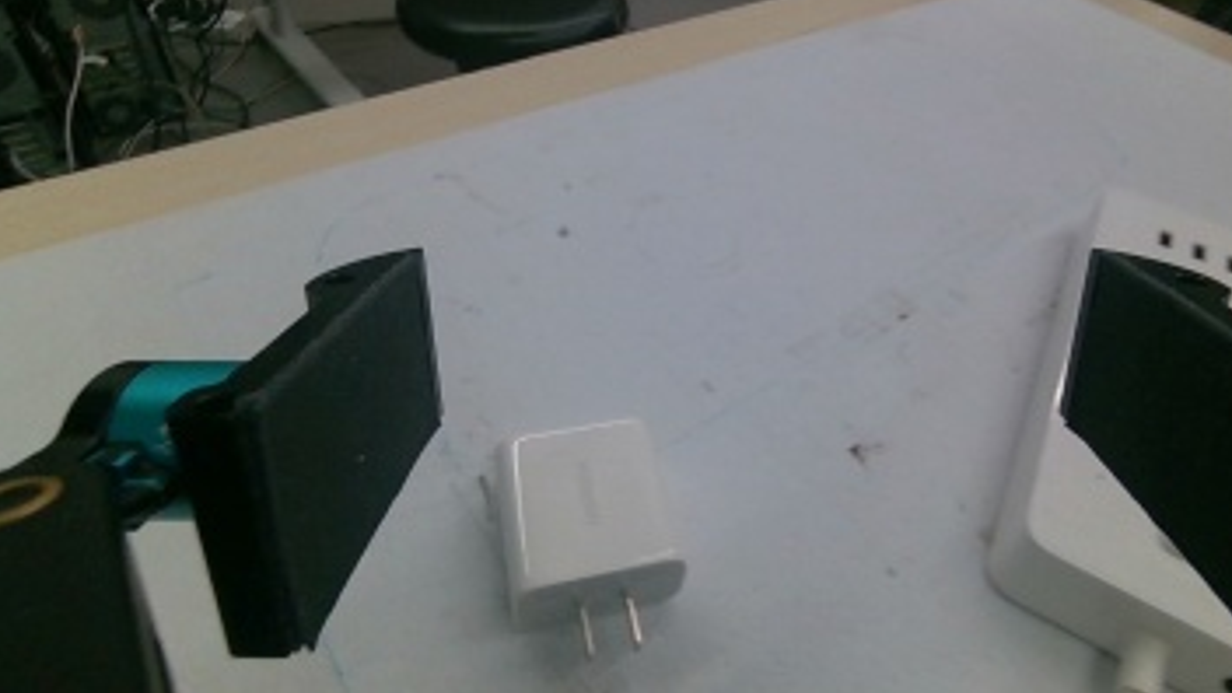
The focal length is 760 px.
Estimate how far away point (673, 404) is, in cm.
27.4
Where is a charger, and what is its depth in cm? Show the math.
Pixel: (593, 551)
Endpoints: (573, 427), (601, 614)
Apparent size = sqrt((601 - 573)**2 + (614 - 427)**2) = 189 px
True size ~ 5.2 cm
Depth = focal length * true size / apparent size = 760 * 5.2 / 189 = 20.9 cm
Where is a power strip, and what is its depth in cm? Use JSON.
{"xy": [1086, 565], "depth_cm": 21.2}
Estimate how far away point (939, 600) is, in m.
0.23
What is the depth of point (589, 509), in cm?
21.0
